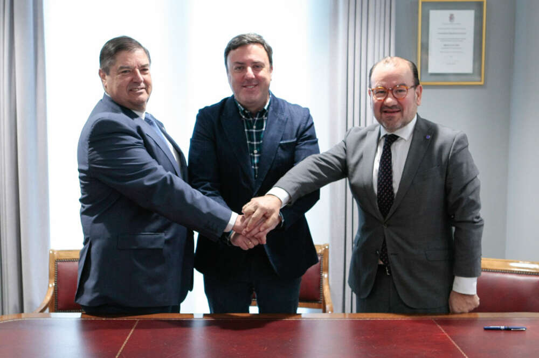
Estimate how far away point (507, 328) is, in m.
1.54
